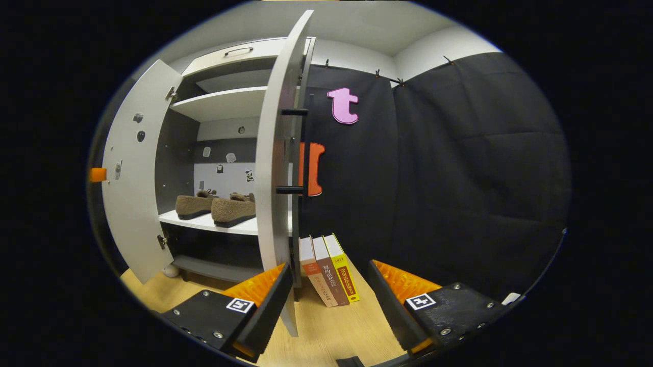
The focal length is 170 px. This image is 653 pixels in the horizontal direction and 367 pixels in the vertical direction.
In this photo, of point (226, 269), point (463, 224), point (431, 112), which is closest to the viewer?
point (226, 269)

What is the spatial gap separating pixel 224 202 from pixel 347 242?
0.735m

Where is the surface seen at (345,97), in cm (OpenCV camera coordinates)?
(10.8, -61.6, 83.9)

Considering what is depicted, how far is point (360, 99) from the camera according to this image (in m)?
0.875

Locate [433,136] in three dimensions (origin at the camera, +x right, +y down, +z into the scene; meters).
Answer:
(0.605, -0.331, 0.748)

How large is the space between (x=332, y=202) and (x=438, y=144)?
0.713 meters

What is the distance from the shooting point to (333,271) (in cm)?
43.1

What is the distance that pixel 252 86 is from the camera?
0.594m

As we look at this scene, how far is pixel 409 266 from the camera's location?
0.809 m

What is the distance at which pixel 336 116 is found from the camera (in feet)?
2.760

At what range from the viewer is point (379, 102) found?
89.5 centimetres

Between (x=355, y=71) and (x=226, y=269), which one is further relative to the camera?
(x=355, y=71)

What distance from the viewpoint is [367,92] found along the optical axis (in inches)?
34.35

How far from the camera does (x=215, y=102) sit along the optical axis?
1.396ft

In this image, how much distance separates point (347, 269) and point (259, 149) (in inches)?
18.18

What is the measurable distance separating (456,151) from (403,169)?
0.380 m

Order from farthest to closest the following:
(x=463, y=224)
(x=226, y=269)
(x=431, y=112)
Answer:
(x=431, y=112)
(x=463, y=224)
(x=226, y=269)

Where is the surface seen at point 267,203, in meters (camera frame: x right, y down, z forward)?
(-0.055, 0.016, 0.141)

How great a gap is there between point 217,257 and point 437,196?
3.649 ft

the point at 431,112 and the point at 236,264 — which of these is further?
the point at 431,112

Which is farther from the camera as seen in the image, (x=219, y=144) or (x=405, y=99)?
(x=405, y=99)

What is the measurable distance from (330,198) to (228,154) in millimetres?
583

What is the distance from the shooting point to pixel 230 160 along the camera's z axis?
637 mm
